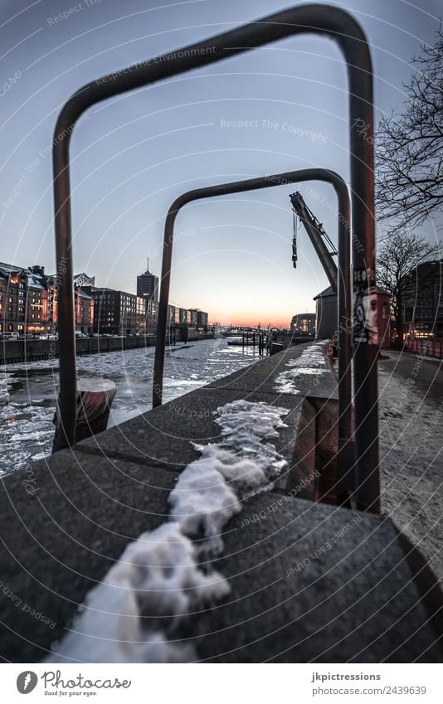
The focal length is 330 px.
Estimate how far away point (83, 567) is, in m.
0.544
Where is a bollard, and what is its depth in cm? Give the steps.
Location: (88, 410)
Endpoints: (54, 452), (109, 380)
Size in pixels = √((109 − 54)² + (452 − 380)²) = 91 px
Actual size ≈ 38.7 cm
Distance from the camera = focal length × actual size ÷ size in pixels = 330 × 38.7 ÷ 91 = 140.3 cm
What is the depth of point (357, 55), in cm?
67.5
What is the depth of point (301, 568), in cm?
54.9
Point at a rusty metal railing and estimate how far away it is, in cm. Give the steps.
Location: (360, 199)
Endpoints: (215, 37), (360, 506)
Size in pixels = √((360 − 215)² + (506 − 37)²) = 491 px
Actual size ≈ 104.6 cm
Distance from the camera = focal length × actual size ÷ size in pixels = 330 × 104.6 ÷ 491 = 70.3 cm
